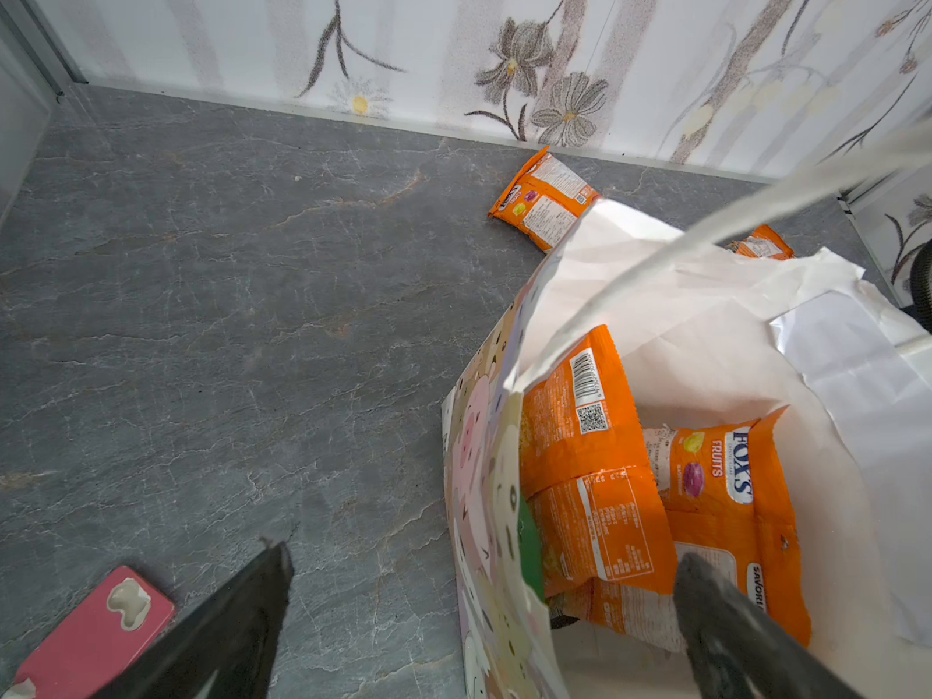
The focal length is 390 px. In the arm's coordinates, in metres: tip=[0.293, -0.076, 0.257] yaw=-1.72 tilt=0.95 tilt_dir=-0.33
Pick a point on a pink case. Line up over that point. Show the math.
Pink case: pixel (87, 651)
Going straight down, the gripper lands at: (400, 559)
Gap right in the picture ≈ -0.189 m
Gap up in the picture ≈ -0.046 m
Picture right, in the arm's axes = (cos(yaw), sin(yaw)) = (cos(-1.72), sin(-1.72)) = (-0.149, -0.989)
Picture up, in the arm's axes = (-sin(yaw), cos(yaw)) = (0.989, -0.149)
Move = gap right × picture right + gap up × picture up = -0.189 × (-0.149, -0.989) + (-0.046) × (0.989, -0.149) = (-0.017, 0.194) m
Goal = tip + move = (0.293, -0.076) + (-0.017, 0.194) = (0.276, 0.118) m
Length of the move = √((-0.017)² + 0.194²) = 0.195 m
Lined up already (within 0.02 m)? 0.195 ≥ 0.02, so no
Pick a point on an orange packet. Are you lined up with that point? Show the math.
Orange packet: pixel (545, 200)
Going straight down, the gripper lands at: (400, 559)
Gap right in the picture ≈ 0.136 m
Gap up in the picture ≈ 0.357 m
Picture right, in the arm's axes = (cos(yaw), sin(yaw)) = (cos(-1.72), sin(-1.72)) = (-0.149, -0.989)
Picture up, in the arm's axes = (-sin(yaw), cos(yaw)) = (0.989, -0.149)
Move = gap right × picture right + gap up × picture up = 0.136 × (-0.149, -0.989) + 0.357 × (0.989, -0.149) = (0.333, -0.188) m
Goal = tip + move = (0.293, -0.076) + (0.333, -0.188) = (0.626, -0.264) m
Length of the move = √(0.333² + (-0.188)²) = 0.382 m
Lined up (within 0.02 m)? 0.382 ≥ 0.02, so no
